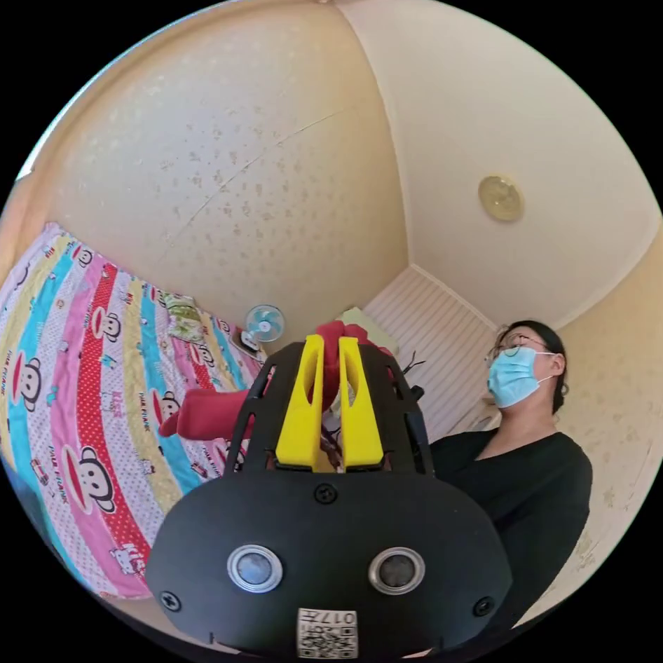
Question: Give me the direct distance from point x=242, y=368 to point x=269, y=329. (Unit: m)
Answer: 0.45 m

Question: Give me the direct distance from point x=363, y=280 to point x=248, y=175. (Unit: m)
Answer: 1.92 m

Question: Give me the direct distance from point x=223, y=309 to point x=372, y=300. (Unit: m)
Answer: 2.16 m

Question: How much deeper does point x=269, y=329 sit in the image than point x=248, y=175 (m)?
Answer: 0.69 m

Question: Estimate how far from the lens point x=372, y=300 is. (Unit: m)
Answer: 3.05 m

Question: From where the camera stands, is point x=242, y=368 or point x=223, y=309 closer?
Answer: point x=242, y=368

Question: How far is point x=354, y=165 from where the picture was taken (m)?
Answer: 1.37 m

